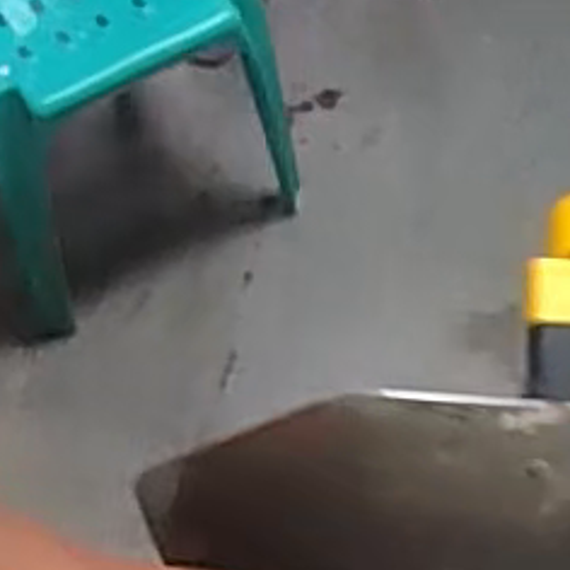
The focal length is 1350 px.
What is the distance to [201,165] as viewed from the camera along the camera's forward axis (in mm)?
2111

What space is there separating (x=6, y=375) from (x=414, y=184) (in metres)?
0.651

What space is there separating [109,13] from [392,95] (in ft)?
1.812

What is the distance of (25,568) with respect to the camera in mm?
544

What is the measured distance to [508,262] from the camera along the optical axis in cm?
194.1

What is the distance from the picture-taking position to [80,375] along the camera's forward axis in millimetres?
1832

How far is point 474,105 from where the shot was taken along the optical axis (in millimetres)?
2047

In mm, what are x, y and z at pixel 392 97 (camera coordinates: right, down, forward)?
(166, -288, 2068)

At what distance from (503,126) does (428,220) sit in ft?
0.621

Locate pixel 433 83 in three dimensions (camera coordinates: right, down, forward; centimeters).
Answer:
(22.8, -31.0, 205.9)

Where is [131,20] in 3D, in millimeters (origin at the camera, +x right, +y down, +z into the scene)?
(-192, -330, 1671)

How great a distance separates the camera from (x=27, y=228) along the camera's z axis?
1695 mm

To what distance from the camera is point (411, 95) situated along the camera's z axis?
2.070 m

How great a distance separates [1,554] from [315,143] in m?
1.544

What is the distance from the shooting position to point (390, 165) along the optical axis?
2039mm

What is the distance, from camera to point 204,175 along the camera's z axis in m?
2.108

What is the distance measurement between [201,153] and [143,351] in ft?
1.342

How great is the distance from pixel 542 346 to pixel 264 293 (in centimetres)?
142.2
